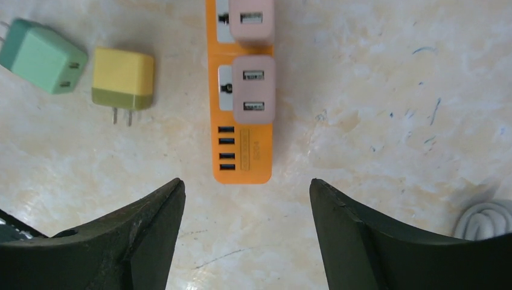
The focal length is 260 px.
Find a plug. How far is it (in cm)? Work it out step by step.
Location: (40, 57)
Edge pixels: (25, 79), (53, 30)
Span in pixels = sqrt((53 - 25)^2 + (79 - 30)^2) = 56 px
Physical span: about 4.4 cm
Distance from the camera = focal length * physical span / span in pixels = 260 * 4.4 / 56 = 20.4 cm
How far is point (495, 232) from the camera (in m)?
0.221
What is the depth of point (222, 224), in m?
0.262
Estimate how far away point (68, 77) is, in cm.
21.1
